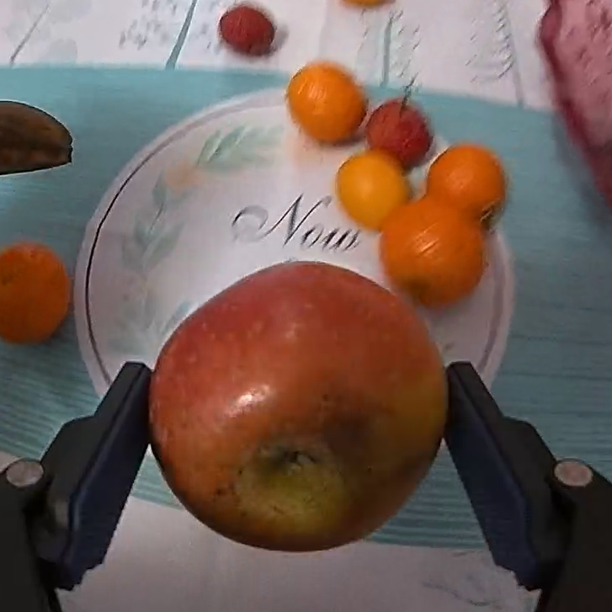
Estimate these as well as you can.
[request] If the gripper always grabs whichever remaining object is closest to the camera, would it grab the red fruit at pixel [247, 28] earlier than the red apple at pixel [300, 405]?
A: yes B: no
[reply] B
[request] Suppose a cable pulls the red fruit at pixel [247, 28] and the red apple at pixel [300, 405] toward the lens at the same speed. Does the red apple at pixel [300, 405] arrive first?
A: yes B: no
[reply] A
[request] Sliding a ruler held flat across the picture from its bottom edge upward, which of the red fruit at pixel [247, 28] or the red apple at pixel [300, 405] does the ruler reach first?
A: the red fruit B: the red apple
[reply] B
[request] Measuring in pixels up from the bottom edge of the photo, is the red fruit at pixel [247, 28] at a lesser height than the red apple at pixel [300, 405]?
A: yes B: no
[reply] B
